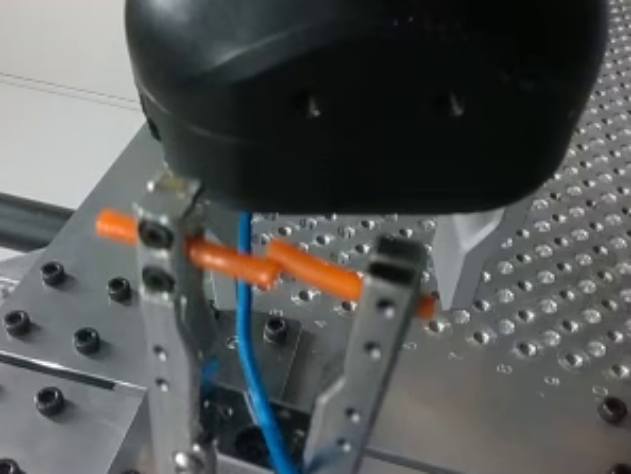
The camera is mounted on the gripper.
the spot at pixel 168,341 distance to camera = 83 mm.
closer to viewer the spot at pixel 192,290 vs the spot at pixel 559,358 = The spot at pixel 192,290.
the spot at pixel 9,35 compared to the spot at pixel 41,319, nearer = The spot at pixel 41,319.
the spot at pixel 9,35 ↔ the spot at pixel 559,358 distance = 1664 mm.
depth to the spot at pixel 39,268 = 288 mm.
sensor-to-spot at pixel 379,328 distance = 70 mm.
